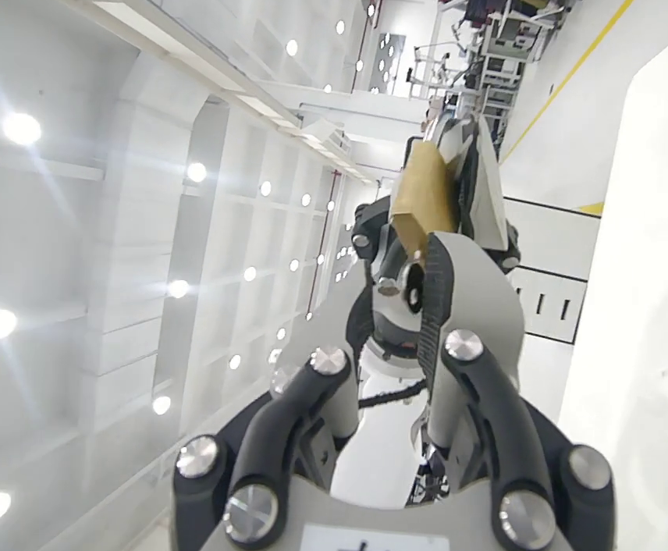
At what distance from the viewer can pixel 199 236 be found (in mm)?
4639

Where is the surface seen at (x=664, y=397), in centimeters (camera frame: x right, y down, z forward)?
(29.4, 11.0, 29.5)

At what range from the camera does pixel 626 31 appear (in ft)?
6.89

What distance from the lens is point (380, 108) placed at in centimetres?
514.7

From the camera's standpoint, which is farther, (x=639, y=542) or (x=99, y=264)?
(x=99, y=264)

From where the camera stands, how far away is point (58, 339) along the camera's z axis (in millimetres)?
3587

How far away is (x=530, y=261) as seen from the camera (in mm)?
1919

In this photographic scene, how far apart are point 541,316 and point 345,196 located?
544.0cm

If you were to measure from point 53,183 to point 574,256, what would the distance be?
153.26 inches

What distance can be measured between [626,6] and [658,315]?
3.09 meters

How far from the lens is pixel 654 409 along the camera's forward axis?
12.03 inches

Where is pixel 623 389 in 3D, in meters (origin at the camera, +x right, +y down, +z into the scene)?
(0.310, 0.122, 0.363)

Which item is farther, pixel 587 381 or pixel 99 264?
pixel 99 264

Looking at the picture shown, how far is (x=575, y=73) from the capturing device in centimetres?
303.2

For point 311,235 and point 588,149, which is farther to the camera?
point 311,235

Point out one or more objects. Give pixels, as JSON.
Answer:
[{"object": "key", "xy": [409, 278]}]

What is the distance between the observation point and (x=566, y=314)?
189.6 cm

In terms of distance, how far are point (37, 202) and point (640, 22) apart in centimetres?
451.5
